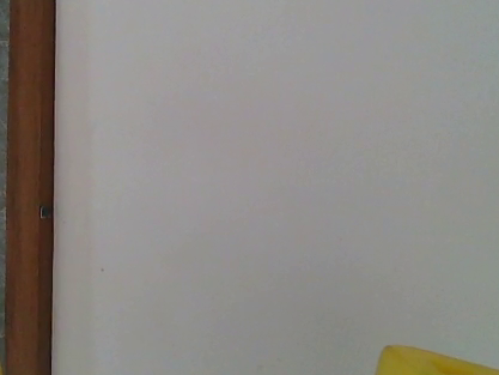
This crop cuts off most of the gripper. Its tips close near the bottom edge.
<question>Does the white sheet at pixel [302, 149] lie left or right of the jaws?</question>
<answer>Right.</answer>
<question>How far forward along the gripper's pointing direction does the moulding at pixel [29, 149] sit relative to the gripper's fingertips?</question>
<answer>9.6 centimeters.</answer>
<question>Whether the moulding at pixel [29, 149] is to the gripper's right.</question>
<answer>No.</answer>
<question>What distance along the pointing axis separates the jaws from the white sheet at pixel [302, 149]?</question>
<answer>7.8 centimeters.</answer>
